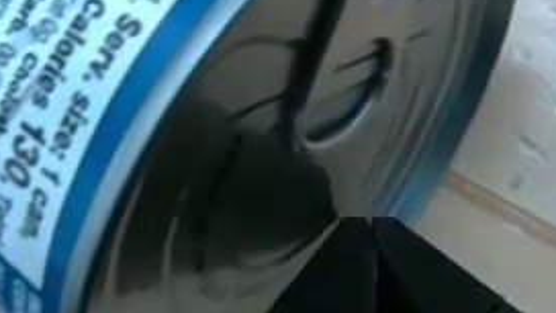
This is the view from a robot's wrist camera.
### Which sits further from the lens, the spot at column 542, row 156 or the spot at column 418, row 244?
the spot at column 542, row 156

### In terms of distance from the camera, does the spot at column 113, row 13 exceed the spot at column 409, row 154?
no

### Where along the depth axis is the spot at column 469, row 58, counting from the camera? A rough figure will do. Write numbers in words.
four inches

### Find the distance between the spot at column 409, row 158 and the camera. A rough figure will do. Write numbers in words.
five inches

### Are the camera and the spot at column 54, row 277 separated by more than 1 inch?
yes

